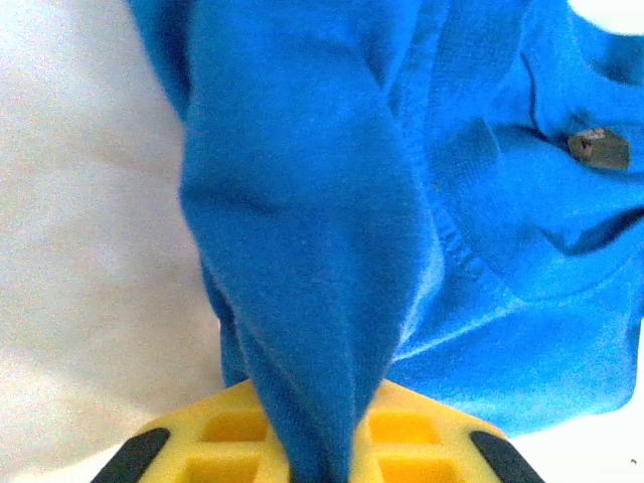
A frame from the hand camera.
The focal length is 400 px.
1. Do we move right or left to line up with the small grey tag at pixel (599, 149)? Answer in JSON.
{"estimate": "right"}
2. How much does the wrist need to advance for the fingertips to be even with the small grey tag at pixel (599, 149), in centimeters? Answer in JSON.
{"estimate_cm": 6.7}
